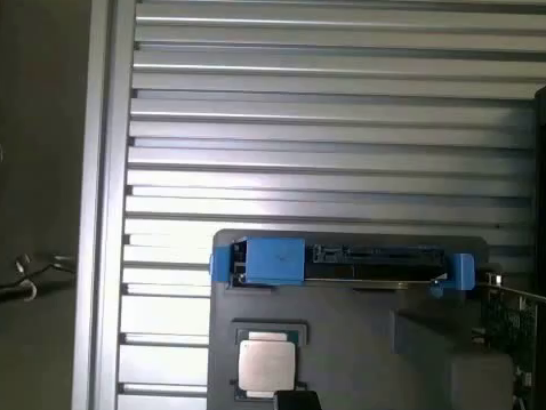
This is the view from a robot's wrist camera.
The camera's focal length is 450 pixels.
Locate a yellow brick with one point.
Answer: Yellow brick not found.
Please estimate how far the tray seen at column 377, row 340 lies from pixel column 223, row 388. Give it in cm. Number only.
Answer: 12.3
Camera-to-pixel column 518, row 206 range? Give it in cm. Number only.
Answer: 36.1
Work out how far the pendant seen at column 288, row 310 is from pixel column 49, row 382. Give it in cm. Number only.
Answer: Not in frame.
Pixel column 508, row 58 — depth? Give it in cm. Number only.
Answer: 37.2
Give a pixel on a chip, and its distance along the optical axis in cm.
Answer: column 267, row 366, 32.4 cm
